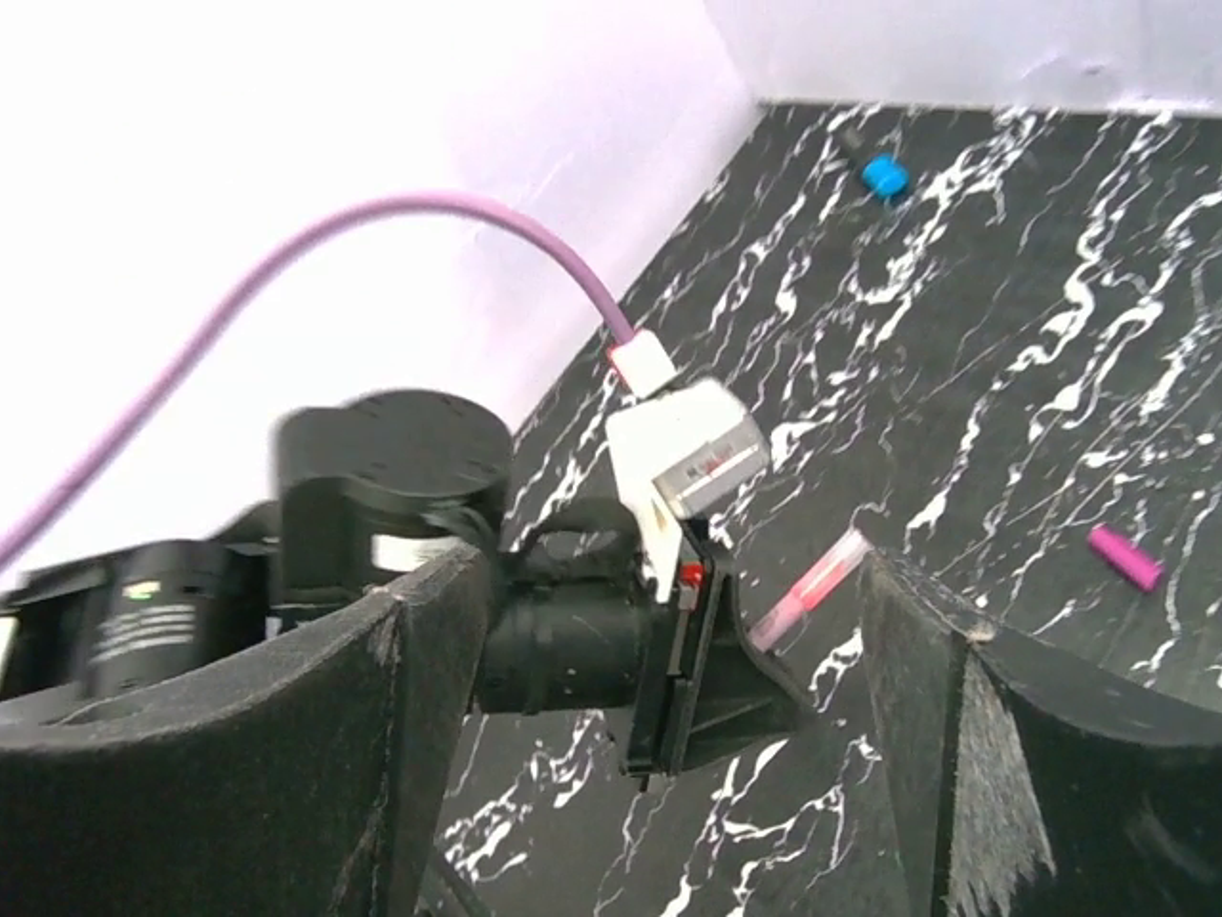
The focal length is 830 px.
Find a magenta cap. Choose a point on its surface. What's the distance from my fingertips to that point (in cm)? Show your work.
Where the fingertips would meet: pixel (667, 565), depth: about 14.9 cm
Magenta cap: pixel (1123, 556), depth: about 43.2 cm
Forward = object depth - fingertip depth = 43.2 - 14.9 = 28.3 cm
Right of the fingertips: about 22.4 cm
Down from the fingertips: about 2.9 cm
Distance = sqrt(forward^2 + right^2 + down^2) = sqrt(28.3^2 + 22.4^2 + 2.9^2) = 36.2 cm
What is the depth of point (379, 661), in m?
0.101
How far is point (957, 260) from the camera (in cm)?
60.9
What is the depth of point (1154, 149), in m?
0.583
